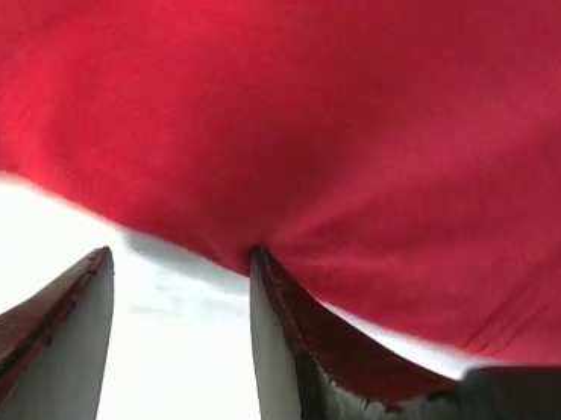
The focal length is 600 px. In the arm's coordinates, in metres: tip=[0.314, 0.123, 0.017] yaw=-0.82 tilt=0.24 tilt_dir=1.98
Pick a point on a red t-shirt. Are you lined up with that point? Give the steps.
Red t-shirt: pixel (375, 52)
Spot straight below the gripper: (182, 253)
Gap right in the picture ≈ 0.036 m
Gap up in the picture ≈ 0.059 m
Picture right, in the arm's axes = (cos(yaw), sin(yaw)) = (cos(-0.82), sin(-0.82)) = (0.682, -0.731)
Picture up, in the arm's axes = (-sin(yaw), cos(yaw)) = (0.731, 0.682)
Move = gap right × picture right + gap up × picture up = 0.036 × (0.682, -0.731) + 0.059 × (0.731, 0.682) = (0.068, 0.014) m
Target = tip + move = (0.314, 0.123) + (0.068, 0.014) = (0.382, 0.137) m
Distance to move = √(0.068² + 0.014²) = 0.069 m
Lined up (within 0.02 m)? 0.069 ≥ 0.02, so no
